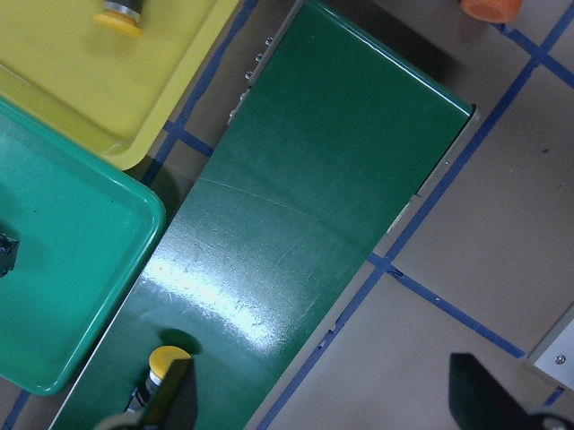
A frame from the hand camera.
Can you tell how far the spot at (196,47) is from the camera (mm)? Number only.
340

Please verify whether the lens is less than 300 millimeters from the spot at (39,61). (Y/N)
N

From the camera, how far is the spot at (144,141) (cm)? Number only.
35.6

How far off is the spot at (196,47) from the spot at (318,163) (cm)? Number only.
14.0

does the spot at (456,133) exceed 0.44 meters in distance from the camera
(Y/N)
N

